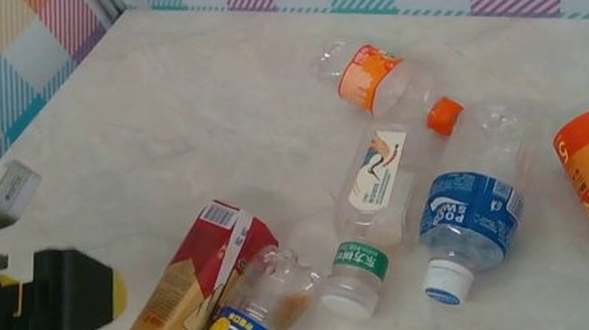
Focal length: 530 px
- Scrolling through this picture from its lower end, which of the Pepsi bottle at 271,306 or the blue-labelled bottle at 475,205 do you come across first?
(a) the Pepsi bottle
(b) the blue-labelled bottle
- a
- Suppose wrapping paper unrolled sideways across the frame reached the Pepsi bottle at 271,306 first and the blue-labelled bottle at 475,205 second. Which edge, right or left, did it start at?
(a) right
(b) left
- b
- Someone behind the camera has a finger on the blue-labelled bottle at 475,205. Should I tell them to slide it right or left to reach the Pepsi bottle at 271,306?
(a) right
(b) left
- b
